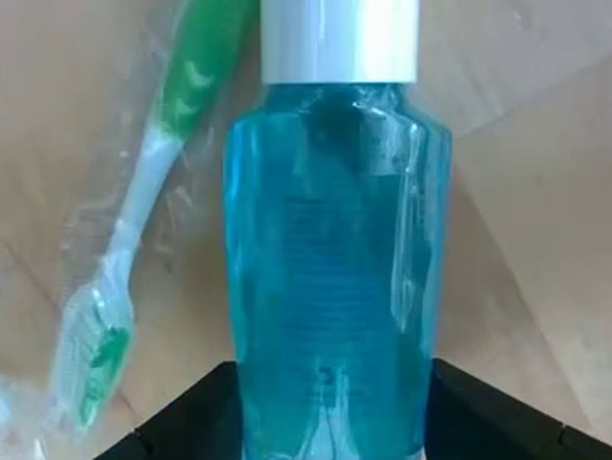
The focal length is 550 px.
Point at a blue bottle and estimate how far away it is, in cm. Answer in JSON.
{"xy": [337, 156], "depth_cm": 7.9}
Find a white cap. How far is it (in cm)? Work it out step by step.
Location: (334, 39)
Edge pixels: (262, 41), (416, 41)
Span in the image = 416 − 262 = 154 px
Real span ≈ 2.3 cm
Distance from the camera = focal length × real span ÷ span in the image = 550 × 2.3 ÷ 154 = 8.2 cm
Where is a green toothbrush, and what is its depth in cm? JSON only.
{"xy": [99, 314], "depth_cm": 11.8}
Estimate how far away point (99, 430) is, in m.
0.134
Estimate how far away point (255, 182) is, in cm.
8.3
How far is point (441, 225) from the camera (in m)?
0.090
